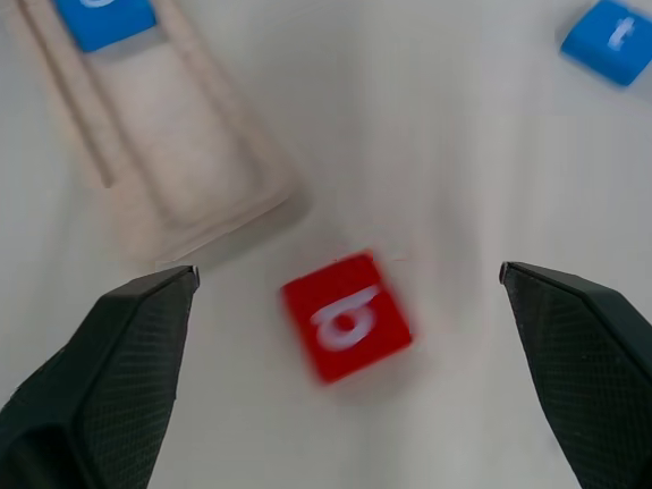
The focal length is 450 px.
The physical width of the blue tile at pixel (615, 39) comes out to 0.033 m.
